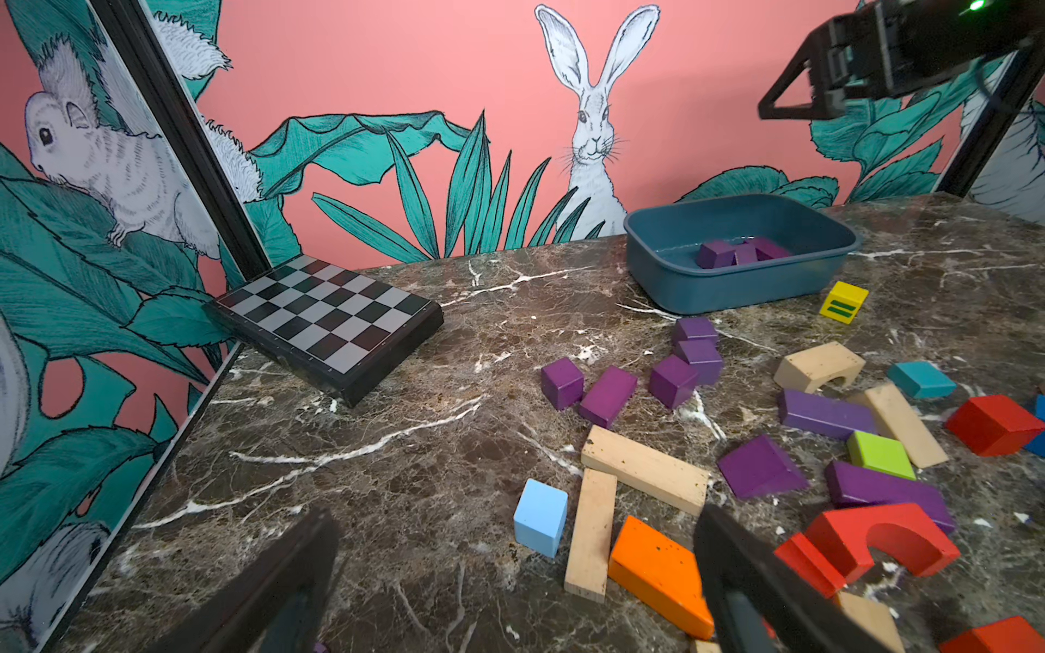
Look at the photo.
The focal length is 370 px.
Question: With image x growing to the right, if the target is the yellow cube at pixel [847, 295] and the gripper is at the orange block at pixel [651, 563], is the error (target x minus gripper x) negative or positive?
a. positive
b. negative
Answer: a.

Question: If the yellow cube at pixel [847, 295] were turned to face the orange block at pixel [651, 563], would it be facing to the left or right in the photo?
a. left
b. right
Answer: a.

